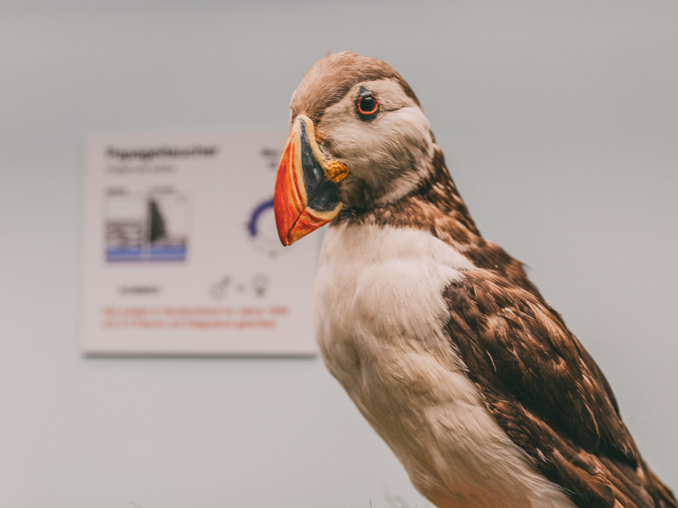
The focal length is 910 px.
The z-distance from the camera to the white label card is thirty-eight centimetres.
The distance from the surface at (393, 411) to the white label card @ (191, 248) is sixteen centimetres.
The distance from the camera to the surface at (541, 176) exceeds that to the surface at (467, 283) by eleven centimetres.
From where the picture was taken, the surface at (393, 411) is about twenty-five centimetres away.
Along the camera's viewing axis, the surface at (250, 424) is thirty-eight centimetres out.
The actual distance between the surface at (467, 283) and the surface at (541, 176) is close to thirteen centimetres.
